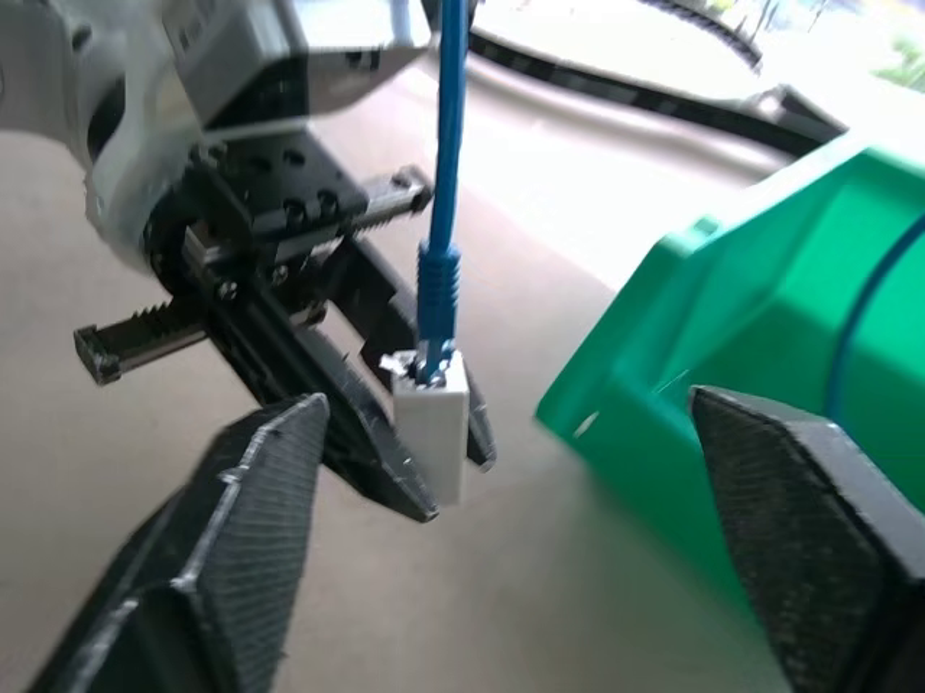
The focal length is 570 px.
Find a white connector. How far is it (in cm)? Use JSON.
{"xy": [431, 415], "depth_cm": 12.9}
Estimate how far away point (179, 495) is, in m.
0.07
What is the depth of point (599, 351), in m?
0.17
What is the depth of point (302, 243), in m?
0.15
